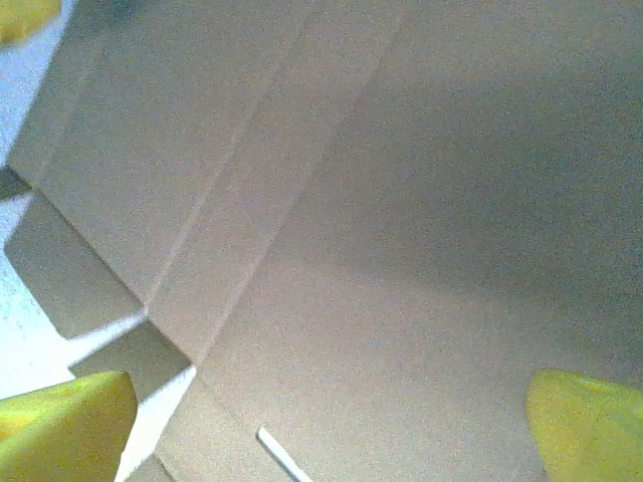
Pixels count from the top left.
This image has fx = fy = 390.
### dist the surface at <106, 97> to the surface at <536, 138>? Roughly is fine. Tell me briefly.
281 millimeters

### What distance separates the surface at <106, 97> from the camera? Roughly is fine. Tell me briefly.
Somewhere near 284 millimeters.

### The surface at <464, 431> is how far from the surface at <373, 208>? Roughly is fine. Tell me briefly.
Approximately 104 millimeters.

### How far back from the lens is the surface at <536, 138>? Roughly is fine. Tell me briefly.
I'd estimate 160 millimeters.

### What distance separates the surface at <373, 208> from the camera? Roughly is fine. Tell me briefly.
The depth is 187 millimeters.

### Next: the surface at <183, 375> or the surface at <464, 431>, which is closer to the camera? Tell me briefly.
the surface at <464, 431>

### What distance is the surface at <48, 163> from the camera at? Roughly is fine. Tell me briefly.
It's roughly 308 millimeters from the lens.

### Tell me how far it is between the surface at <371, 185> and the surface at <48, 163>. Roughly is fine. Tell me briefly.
Straight line: 271 millimeters.

